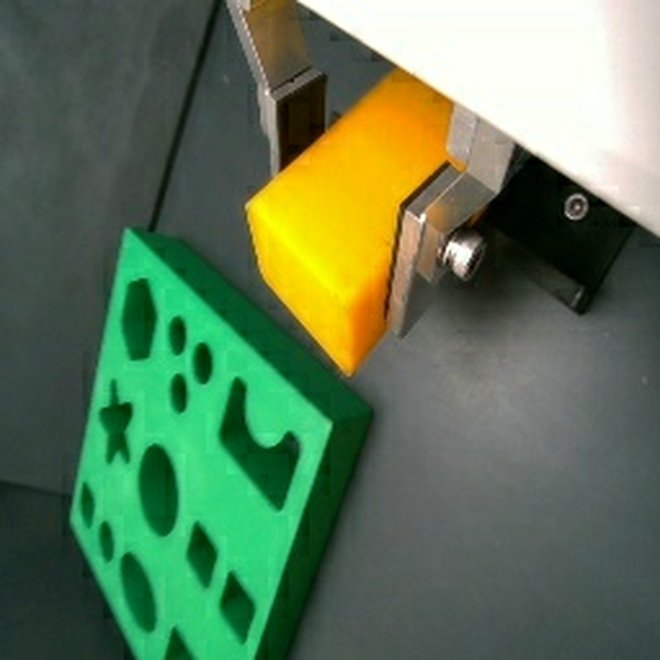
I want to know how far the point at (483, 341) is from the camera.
Somewhere near 8.7 in.

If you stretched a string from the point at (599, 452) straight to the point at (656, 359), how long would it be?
Around 1.6 in, point to point.

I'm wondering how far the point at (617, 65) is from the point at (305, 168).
Approximately 4.0 in.

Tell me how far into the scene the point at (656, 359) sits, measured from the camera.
Roughly 7.1 in.

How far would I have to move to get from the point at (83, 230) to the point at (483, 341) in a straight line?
Close to 14.2 in.

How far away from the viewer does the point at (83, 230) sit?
Looks like 15.0 in.

